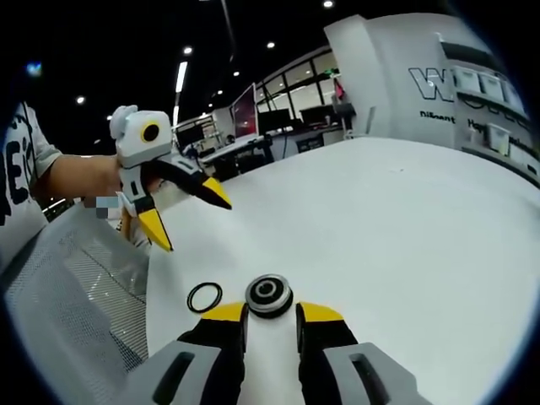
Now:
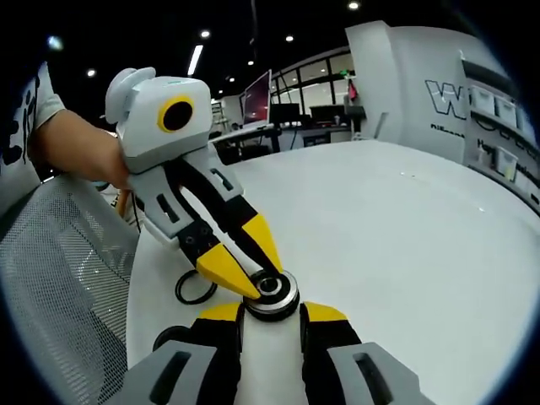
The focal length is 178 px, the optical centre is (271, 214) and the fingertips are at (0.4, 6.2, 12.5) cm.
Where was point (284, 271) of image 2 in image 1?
[279, 275]
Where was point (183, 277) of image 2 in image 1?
[193, 289]
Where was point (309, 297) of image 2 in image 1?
[304, 297]
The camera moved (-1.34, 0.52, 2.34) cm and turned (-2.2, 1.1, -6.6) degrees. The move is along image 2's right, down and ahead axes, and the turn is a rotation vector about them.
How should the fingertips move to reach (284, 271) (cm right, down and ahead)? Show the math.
Same point in image 1: (279, 275)
Lens distortion: too large to triangulate
Depth by eye ≈ 13.4 cm
Right of the camera = (x - centre x) × depth / focal length = (284 - 271) × 13.4 / 178 = 1.0 cm
Down from the camera = (y - centre y) × depth / focal length = (271 - 214) × 13.4 / 178 = 4.3 cm
From the fingertips = (right, down, depth) - fingertips = (1.0, 4.3, 13.4) - (0.4, 6.2, 12.5) = (0.6, -1.9, 0.9) cm
If I closed now, would that point be between the fingertips? maybe
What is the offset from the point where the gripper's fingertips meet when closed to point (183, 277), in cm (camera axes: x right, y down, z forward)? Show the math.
Same point in image 1: (193, 289)
Lens distortion: too large to triangulate
Depth by eye ≈ 16.1 cm
Right of the camera ≈ -9.2 cm
Down from the camera ≈ 6.5 cm
From the fingertips = (right, down, depth) - fingertips = (-9.2, 6.5, 16.1) - (0.4, 6.2, 12.5) = (-9.6, 0.3, 3.6) cm
If I closed now, would that point be between the fingertips? no
